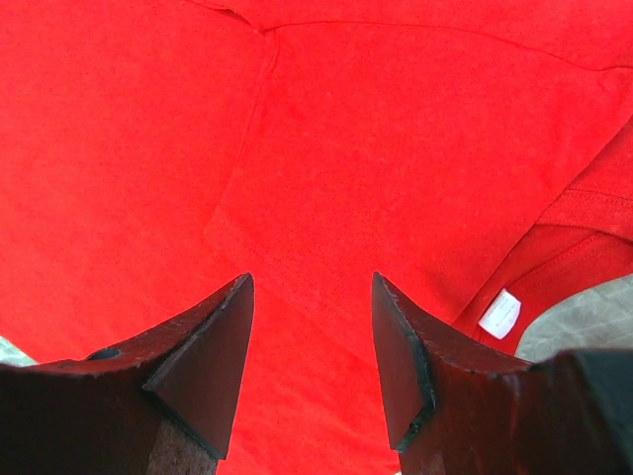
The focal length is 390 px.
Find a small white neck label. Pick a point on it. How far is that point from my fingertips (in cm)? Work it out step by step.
Where the fingertips would meet: pixel (310, 284), depth ≈ 14.9 cm
Small white neck label: pixel (499, 317), depth ≈ 22.9 cm
Ahead = object depth - fingertip depth = 22.9 - 14.9 = 8.0 cm
Right of the fingertips ≈ 10.9 cm
Down from the fingertips ≈ 3.0 cm
Straight-line distance = sqrt(ahead^2 + right^2 + down^2) = sqrt(8.0^2 + 10.9^2 + 3.0^2) = 13.8 cm
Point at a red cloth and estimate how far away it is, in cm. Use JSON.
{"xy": [409, 141], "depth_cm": 22.6}
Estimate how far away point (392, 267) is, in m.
0.248
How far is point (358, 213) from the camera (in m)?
0.243
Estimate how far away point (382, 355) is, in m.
0.118
